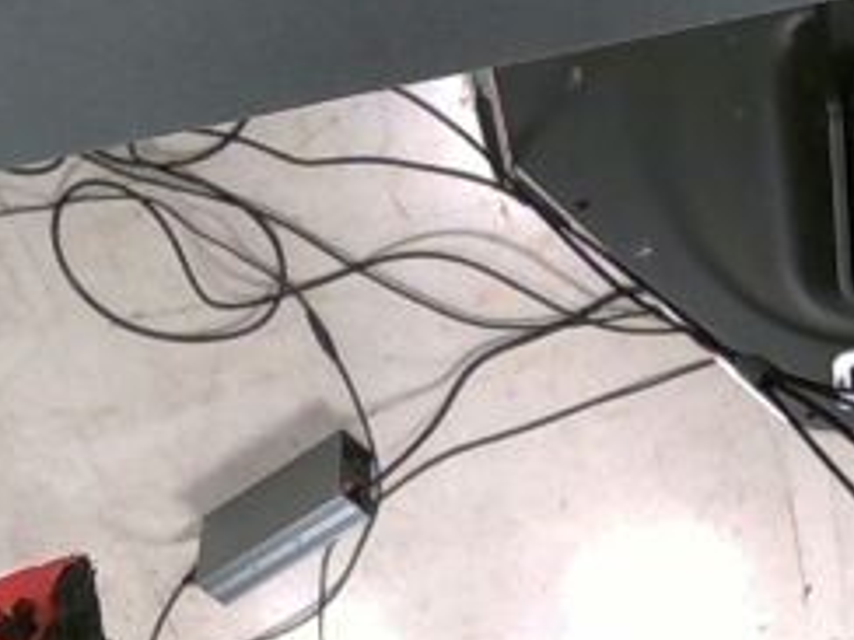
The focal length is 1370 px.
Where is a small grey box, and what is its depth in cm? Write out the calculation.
Location: (316, 498)
Endpoints: (195, 573), (370, 464)
Apparent span = √((370 − 195)² + (573 − 464)²) = 206 px
Real span ≈ 24.1 cm
Distance from the camera = focal length × real span ÷ apparent span = 1370 × 24.1 ÷ 206 = 160.3 cm
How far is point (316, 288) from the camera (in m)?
1.440
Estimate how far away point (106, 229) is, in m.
1.370
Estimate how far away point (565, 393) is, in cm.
156.2
